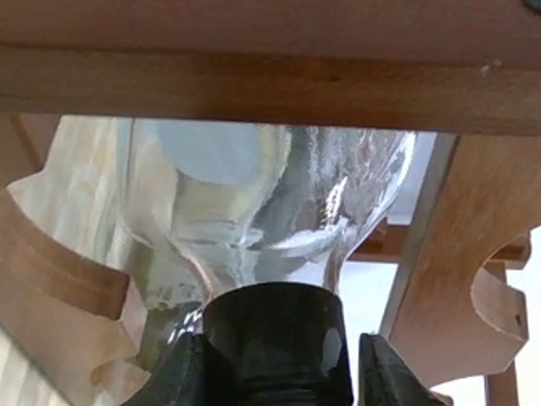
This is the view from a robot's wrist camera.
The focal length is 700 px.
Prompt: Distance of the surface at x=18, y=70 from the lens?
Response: Along the camera's viewing axis, the surface at x=18, y=70 is 10.2 cm out.

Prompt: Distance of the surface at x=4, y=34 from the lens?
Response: Along the camera's viewing axis, the surface at x=4, y=34 is 9.9 cm out.

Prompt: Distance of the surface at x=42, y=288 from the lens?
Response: Along the camera's viewing axis, the surface at x=42, y=288 is 18.5 cm out.

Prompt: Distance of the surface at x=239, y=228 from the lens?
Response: Along the camera's viewing axis, the surface at x=239, y=228 is 12.5 cm out.

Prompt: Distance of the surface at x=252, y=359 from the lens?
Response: Along the camera's viewing axis, the surface at x=252, y=359 is 11.9 cm out.

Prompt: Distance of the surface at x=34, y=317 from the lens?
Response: Along the camera's viewing axis, the surface at x=34, y=317 is 19.9 cm out.

